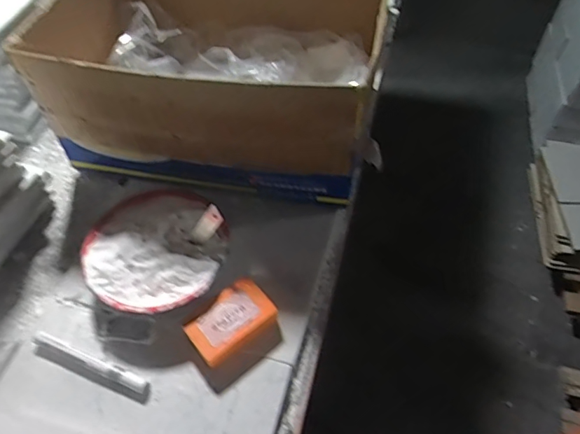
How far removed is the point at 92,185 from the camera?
0.680 m

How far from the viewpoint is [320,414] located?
4.375 ft

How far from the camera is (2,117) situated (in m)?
0.726

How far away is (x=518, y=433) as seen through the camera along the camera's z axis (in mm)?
1258

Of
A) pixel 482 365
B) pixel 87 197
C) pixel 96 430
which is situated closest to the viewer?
pixel 96 430

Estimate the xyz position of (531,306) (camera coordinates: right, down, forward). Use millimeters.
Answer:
(743, 275, 1435)

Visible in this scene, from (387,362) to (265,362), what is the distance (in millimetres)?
919

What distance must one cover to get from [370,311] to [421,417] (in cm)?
32.7

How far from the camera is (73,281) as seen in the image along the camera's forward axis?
22.88 inches

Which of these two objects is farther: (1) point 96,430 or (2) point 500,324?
(2) point 500,324

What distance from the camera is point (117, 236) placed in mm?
555

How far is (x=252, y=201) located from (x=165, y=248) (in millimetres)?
147

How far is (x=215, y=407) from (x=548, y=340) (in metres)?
1.211

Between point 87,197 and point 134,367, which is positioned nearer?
point 134,367

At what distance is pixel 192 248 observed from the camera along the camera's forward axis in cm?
54.4

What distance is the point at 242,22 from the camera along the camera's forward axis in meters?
0.757

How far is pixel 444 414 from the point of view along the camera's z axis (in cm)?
130.4

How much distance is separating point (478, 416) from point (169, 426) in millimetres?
1080

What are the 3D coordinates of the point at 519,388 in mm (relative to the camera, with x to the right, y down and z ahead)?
(621, 464, 1262)

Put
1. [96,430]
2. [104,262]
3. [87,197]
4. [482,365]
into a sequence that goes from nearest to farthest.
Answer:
1. [96,430]
2. [104,262]
3. [87,197]
4. [482,365]

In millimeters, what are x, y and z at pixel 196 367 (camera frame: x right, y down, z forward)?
(-102, 165, 508)

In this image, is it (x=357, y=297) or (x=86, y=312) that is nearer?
(x=86, y=312)

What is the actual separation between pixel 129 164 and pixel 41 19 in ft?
0.668
